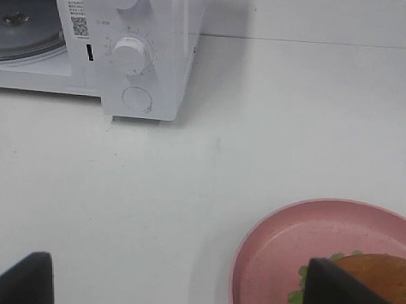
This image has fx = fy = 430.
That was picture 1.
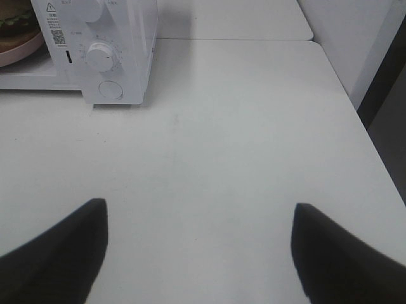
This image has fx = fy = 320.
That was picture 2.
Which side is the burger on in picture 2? left
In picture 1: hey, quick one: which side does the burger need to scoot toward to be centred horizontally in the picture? left
